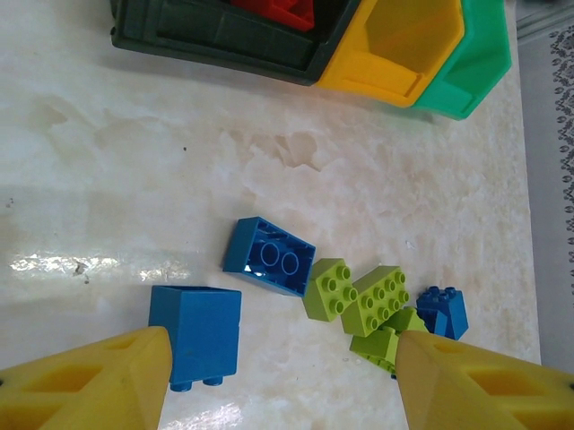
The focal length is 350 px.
[request] When the lime brick seen at (332,291) is spotted after the tall blue brick seen at (447,300) during a straight side-to-side glance across the photo, toward which side, left or right, is the glance moving?
A) left B) right
[reply] A
[request] Which way should I push the tall blue brick seen at (447,300) to get it closer to the lime brick seen at (332,291): left or right, from the camera's view?
A) left B) right
[reply] A
